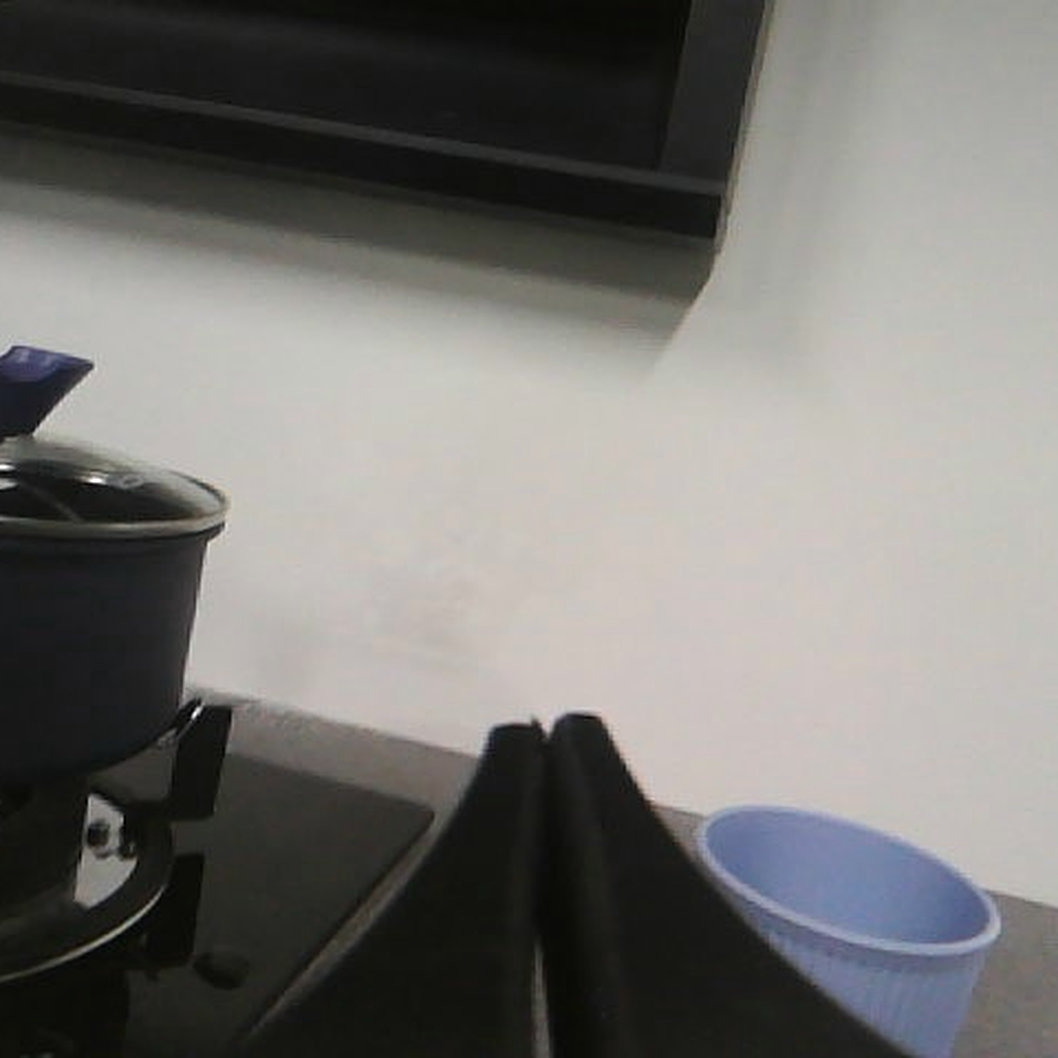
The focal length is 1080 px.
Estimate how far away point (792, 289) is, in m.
0.590
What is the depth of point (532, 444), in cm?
63.0
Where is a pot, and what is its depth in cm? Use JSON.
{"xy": [23, 571], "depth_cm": 33.0}
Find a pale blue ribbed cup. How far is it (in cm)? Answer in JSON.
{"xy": [880, 920], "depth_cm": 32.9}
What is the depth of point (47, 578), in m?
0.335
